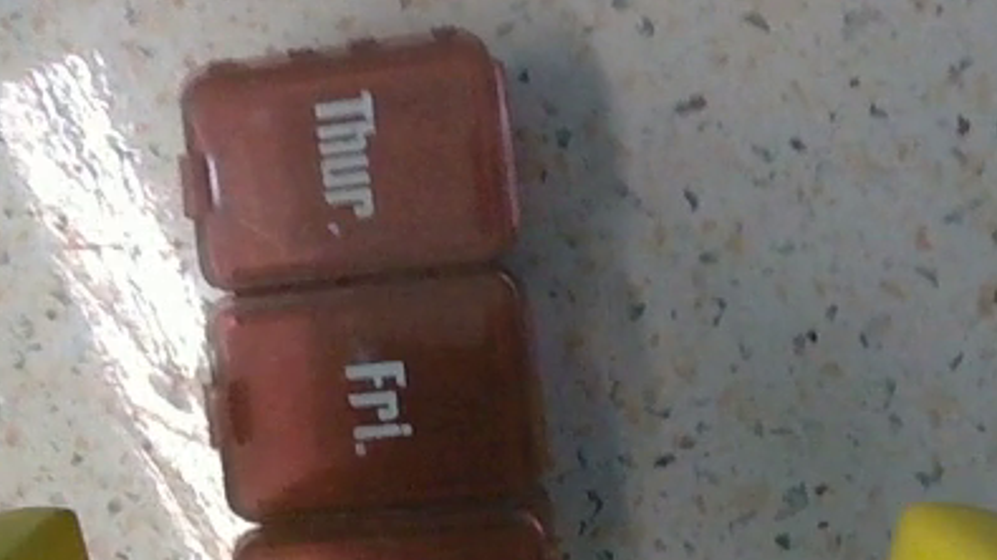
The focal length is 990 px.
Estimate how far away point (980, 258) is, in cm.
13.1
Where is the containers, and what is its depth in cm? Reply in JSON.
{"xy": [364, 334], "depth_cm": 12.1}
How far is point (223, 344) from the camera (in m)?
0.124
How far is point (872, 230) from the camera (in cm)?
13.2
